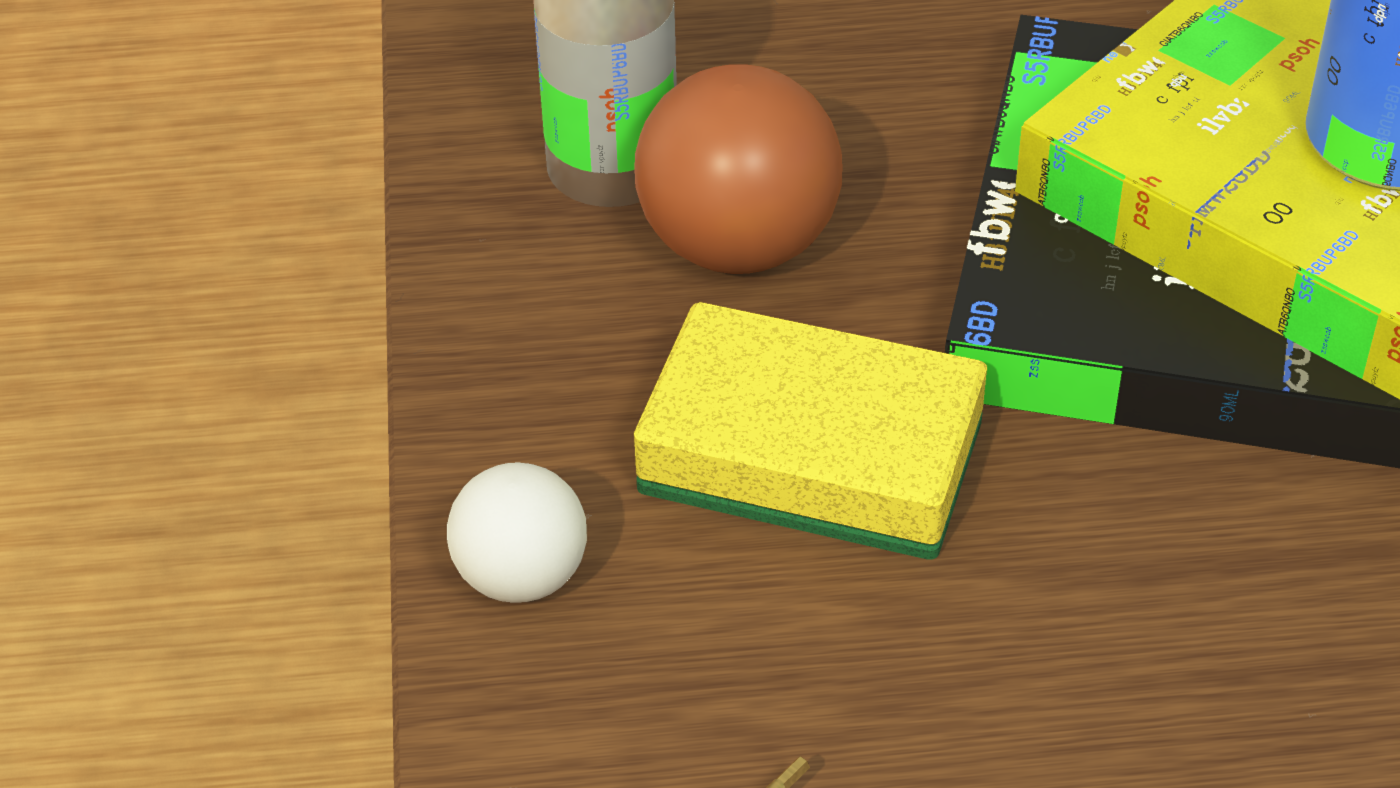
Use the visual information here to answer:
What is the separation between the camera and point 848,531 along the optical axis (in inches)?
28.07

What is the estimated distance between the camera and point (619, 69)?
2.556ft

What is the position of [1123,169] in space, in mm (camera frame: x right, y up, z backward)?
(130, 69, -750)

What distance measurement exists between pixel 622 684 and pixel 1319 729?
192 mm

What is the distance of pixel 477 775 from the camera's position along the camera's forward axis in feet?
2.17

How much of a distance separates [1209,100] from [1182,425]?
4.26 inches

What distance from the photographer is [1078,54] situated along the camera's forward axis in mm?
834

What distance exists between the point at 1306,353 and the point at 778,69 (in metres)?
0.23

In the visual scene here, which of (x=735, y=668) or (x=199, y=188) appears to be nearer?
(x=735, y=668)

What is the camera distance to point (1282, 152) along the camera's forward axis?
2.476ft

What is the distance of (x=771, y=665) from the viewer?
686 mm

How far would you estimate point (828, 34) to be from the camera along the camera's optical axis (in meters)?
0.88

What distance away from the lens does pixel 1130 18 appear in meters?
0.89

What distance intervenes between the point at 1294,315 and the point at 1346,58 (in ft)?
0.25

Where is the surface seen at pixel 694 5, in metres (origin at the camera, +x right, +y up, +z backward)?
(-0.002, 0.143, -0.897)

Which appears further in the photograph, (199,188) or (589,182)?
(199,188)

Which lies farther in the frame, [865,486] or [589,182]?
[589,182]
